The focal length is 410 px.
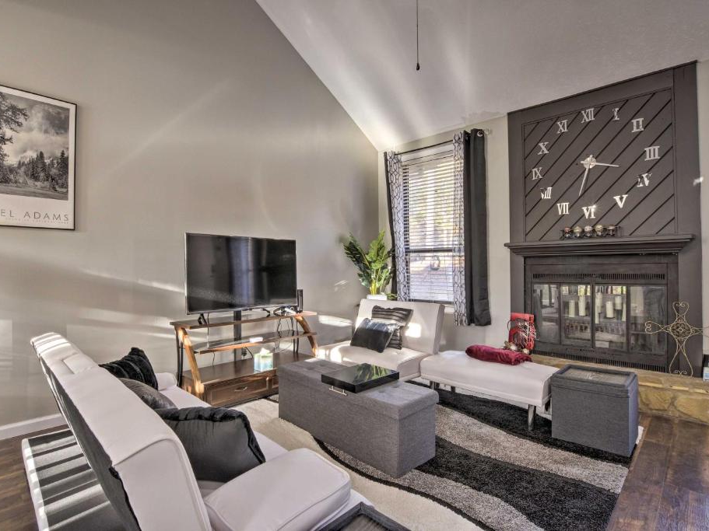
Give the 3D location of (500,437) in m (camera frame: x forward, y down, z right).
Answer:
(2.74, 1.14, 0.96)

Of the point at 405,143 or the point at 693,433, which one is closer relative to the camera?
the point at 693,433

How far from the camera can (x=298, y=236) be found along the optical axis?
466 cm

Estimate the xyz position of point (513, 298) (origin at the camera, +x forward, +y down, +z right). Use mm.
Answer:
(4451, 350, 1692)

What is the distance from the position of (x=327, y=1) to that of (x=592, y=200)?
3.23 meters

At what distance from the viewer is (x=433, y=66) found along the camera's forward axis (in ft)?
14.0

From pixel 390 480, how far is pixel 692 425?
236cm

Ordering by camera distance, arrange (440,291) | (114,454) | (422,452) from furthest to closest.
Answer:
(440,291) > (422,452) > (114,454)

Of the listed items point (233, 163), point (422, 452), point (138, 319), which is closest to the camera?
point (422, 452)

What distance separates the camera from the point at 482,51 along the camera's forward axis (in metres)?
3.95

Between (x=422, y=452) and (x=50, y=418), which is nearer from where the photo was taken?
(x=422, y=452)

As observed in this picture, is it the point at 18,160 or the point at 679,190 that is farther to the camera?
the point at 679,190

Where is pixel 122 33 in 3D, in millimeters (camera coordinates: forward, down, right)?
(3258, -1875, -1878)

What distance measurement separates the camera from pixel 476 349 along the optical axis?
3342mm

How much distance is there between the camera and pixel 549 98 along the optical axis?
4170 millimetres

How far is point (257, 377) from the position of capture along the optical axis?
137 inches

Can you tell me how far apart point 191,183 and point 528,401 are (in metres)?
3.28

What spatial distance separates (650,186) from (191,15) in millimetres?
4345

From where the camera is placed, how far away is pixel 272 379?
361 centimetres

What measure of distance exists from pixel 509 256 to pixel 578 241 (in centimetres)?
77

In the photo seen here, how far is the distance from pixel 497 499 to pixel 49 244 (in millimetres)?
3292

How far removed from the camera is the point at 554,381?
272 cm

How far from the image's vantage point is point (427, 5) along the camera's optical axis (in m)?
3.72
